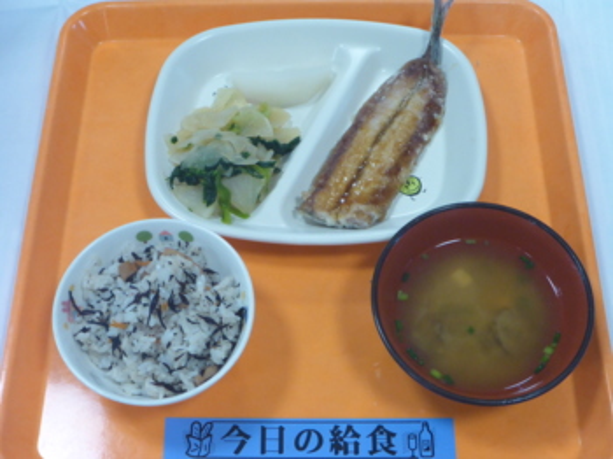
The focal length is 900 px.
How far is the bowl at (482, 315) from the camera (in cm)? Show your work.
Opposite edges: (370, 303), (593, 303)
Actual span ≈ 12.2 cm
Span in the image = 593 − 370 = 223 px
Distance from the camera = focal length × actual span ÷ span in the image = 900 × 12.2 ÷ 223 = 49.2 cm
